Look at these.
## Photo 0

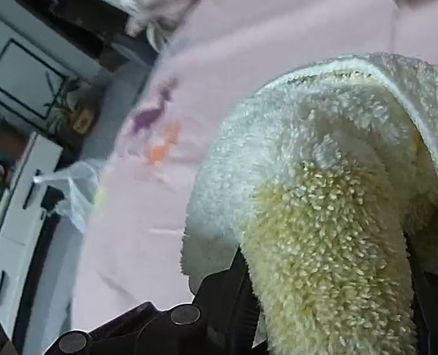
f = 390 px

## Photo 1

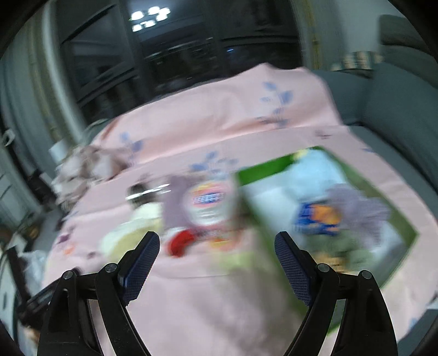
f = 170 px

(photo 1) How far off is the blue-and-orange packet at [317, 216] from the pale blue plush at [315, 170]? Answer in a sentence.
I'd say 7.9 cm.
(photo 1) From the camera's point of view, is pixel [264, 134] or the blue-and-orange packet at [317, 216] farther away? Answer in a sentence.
Pixel [264, 134] is farther.
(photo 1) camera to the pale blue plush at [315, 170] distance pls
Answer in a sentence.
The pale blue plush at [315, 170] sits about 24.5 cm away.
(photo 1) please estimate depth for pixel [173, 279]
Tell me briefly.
Depth: 23.2 cm.
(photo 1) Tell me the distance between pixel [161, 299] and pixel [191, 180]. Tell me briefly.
approx 22.7 cm
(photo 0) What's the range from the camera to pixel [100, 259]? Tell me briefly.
Maybe 39.5 cm.
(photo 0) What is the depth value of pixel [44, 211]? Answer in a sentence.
I'd say 185.3 cm.
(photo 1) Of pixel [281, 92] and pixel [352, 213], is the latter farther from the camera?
no
